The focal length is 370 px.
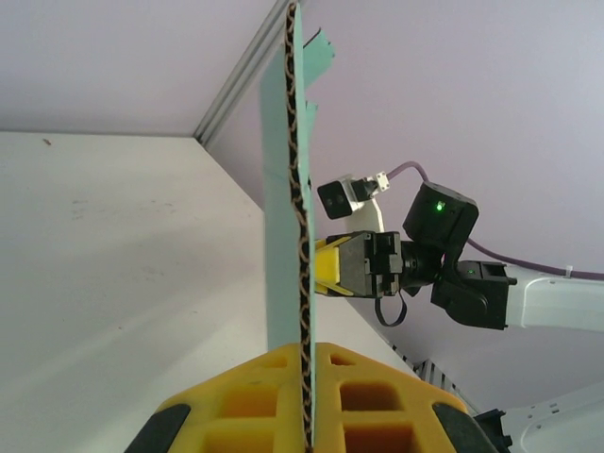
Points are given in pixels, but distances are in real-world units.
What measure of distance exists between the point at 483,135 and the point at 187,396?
0.715 metres

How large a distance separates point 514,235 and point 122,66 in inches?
28.29

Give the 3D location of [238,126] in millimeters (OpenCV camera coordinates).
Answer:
(-140, -229, 852)

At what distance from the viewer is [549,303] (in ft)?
1.178

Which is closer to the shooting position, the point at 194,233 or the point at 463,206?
the point at 463,206

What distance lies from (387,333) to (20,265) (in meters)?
0.675

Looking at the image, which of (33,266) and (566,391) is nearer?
(33,266)

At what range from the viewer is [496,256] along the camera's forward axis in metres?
0.684

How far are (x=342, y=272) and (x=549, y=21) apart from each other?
58.1cm

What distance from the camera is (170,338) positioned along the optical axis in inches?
17.20

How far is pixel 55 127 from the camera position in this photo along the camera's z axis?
0.557 m

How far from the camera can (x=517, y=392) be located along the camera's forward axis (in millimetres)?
724

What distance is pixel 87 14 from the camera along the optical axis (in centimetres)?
45.8

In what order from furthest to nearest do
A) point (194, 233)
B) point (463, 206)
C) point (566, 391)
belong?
point (566, 391) → point (194, 233) → point (463, 206)

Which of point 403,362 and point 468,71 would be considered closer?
point 468,71

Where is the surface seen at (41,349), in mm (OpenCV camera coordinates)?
(-238, 114, 339)

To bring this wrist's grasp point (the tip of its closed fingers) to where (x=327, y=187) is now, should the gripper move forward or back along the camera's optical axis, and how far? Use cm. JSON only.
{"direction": "forward", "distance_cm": 28.2}

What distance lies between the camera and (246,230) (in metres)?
0.715

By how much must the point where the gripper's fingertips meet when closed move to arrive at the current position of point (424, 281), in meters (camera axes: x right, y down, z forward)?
(0.129, 0.023, 0.294)

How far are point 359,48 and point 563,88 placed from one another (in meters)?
0.359

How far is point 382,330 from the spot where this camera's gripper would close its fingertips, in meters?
0.760

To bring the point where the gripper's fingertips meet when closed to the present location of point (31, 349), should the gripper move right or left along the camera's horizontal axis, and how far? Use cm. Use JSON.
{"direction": "left", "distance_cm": 24.6}

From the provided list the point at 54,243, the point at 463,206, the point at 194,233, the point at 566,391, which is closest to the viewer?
the point at 463,206

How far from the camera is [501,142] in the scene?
0.649 m

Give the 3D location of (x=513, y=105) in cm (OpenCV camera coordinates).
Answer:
(36.9, -20.8, 63.0)

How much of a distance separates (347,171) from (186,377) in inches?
20.24

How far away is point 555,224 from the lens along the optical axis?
0.638 meters
